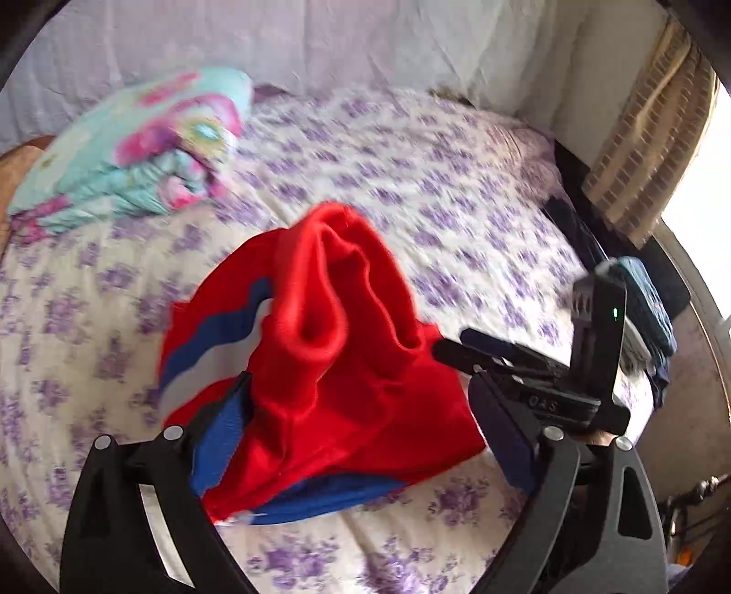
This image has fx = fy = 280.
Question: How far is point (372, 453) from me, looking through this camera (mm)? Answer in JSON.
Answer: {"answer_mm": 192}

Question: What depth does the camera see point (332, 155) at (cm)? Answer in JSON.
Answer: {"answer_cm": 49}

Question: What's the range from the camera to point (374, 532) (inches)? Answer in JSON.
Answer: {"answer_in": 6}

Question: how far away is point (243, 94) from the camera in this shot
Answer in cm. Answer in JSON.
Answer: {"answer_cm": 41}

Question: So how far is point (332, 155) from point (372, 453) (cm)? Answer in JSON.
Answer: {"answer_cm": 50}

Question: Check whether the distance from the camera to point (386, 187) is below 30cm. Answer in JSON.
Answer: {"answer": false}

